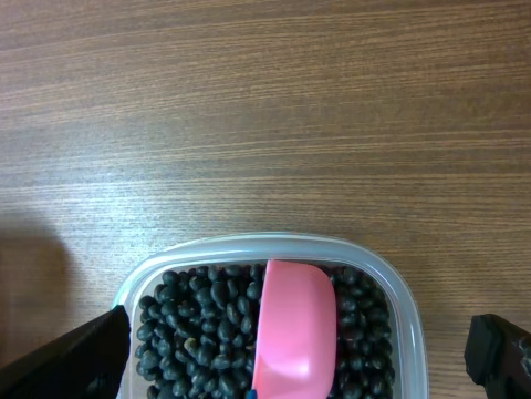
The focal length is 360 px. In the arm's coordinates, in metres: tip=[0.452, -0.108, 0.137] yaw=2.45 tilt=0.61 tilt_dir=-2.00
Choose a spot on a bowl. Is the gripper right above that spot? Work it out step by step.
Bowl: pixel (254, 247)
Spot straight below the gripper: (332, 298)
Error right in the picture: about -0.039 m
Error up in the picture: about 0.024 m
Picture right, in the arm's axes = (cos(yaw), sin(yaw)) = (cos(2.45), sin(2.45)) = (-0.770, 0.638)
Picture up, in the arm's axes = (-sin(yaw), cos(yaw)) = (-0.638, -0.770)
Move = error right * picture right + error up * picture up = -0.039 * (-0.770, 0.638) + 0.024 * (-0.638, -0.770) = (0.015, -0.043) m
Goal = tip + move = (0.452, -0.108) + (0.015, -0.043) = (0.467, -0.151) m
Length of the move = sqrt(0.015^2 + (-0.043)^2) = 0.046 m
Lined up (within 0.02 m)? 0.046 >= 0.02, so no
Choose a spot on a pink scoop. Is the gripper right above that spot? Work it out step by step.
Pink scoop: pixel (297, 339)
Spot straight below the gripper: (332, 298)
Error right in the picture: about -0.014 m
Error up in the picture: about -0.016 m
Picture right, in the arm's axes = (cos(yaw), sin(yaw)) = (cos(2.45), sin(2.45)) = (-0.770, 0.638)
Picture up, in the arm's axes = (-sin(yaw), cos(yaw)) = (-0.638, -0.770)
Move = error right * picture right + error up * picture up = -0.014 * (-0.770, 0.638) + (-0.016) * (-0.638, -0.770) = (0.021, 0.003) m
Goal = tip + move = (0.452, -0.108) + (0.021, 0.003) = (0.473, -0.105) m
Length of the move = sqrt(0.021^2 + 0.003^2) = 0.021 m
Lined up (within 0.02 m)? 0.021 >= 0.02, so no
